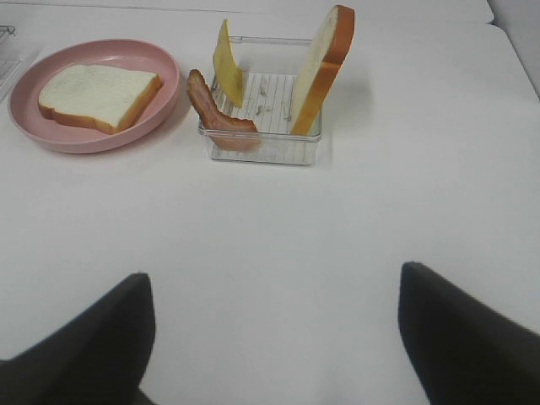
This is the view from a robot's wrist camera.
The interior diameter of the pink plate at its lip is 19.7 centimeters.
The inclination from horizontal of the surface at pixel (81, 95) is 2 deg.
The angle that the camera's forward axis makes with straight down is 38 deg.
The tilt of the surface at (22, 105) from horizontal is 55 deg.
